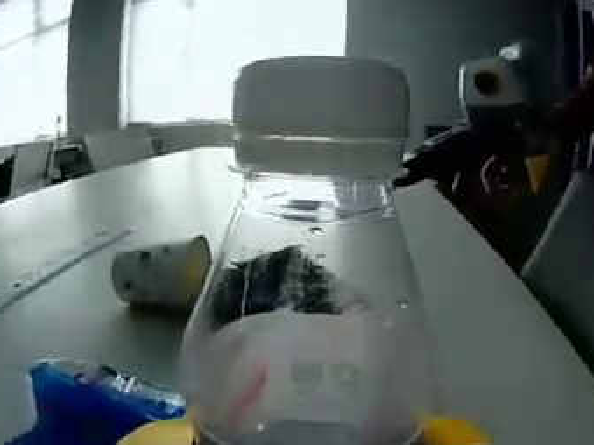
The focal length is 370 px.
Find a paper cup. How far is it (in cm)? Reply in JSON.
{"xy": [160, 274], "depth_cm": 29.7}
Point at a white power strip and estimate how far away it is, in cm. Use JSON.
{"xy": [28, 282], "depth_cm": 36.0}
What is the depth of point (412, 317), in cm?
7.5
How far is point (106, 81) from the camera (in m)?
2.490
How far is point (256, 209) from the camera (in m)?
0.072
